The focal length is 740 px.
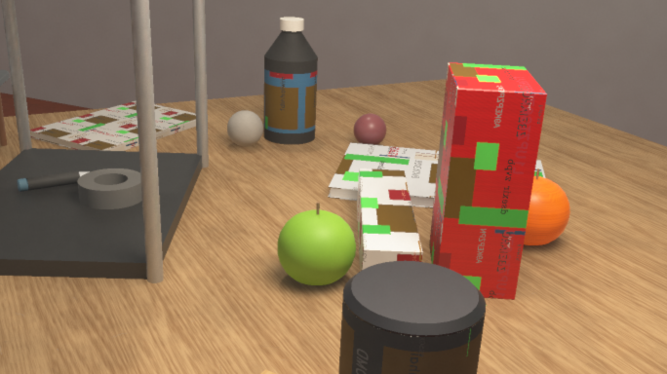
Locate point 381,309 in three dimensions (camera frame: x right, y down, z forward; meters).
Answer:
(0.024, 0.060, 0.360)

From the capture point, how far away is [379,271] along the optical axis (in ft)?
1.306

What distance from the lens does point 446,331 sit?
35.0cm

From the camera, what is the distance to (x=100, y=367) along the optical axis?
488 mm

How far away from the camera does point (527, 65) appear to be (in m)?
2.760

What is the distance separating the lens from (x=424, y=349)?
35.0 cm

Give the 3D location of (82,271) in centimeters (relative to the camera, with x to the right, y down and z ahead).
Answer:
(-20.5, 6.9, 60.0)

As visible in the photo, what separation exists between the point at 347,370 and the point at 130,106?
76.7 cm

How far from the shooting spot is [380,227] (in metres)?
0.621

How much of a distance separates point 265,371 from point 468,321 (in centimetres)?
12.5

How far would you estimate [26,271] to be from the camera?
23.57 inches

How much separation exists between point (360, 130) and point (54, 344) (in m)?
0.517

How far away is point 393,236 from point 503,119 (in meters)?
0.133

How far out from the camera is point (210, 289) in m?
0.592

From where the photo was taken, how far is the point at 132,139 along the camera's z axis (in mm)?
914

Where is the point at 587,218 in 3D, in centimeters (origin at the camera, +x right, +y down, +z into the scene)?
(26.4, 3.3, 76.4)

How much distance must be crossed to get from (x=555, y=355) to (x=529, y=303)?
7.4 centimetres
